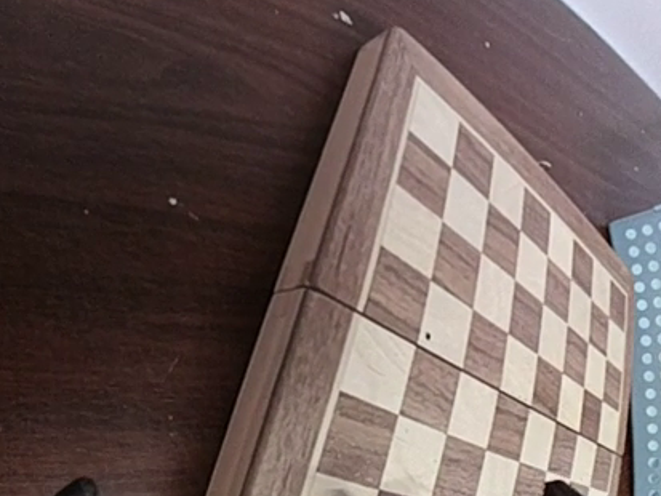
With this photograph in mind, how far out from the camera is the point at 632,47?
1.999ft

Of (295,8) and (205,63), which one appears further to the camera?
(295,8)

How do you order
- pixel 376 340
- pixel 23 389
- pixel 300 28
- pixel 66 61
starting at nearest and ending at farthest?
pixel 23 389
pixel 66 61
pixel 376 340
pixel 300 28

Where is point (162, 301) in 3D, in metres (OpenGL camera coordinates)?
(-0.057, -0.018, -0.175)

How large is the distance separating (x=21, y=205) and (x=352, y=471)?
14.3 cm

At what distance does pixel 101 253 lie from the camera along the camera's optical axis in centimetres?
16.5

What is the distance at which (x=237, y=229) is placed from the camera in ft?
0.652

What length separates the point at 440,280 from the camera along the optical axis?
0.227m

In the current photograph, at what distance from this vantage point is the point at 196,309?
0.598 ft

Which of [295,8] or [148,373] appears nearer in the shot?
[148,373]

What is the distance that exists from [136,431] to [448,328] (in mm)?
132

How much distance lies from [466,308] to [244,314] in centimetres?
10.1

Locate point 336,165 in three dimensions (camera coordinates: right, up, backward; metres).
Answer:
(0.003, 0.032, -0.211)

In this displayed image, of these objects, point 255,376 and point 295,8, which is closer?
point 255,376

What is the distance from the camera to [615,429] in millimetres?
323

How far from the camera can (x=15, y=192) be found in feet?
0.489

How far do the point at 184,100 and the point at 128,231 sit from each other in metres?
0.057

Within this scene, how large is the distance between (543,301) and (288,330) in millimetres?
165

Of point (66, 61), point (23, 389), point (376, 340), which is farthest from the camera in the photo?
point (376, 340)

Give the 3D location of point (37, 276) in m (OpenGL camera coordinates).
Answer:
(-0.090, -0.009, -0.150)

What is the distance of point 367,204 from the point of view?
0.208 m

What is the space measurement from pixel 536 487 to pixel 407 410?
112 mm

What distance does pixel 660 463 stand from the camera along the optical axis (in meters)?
0.379
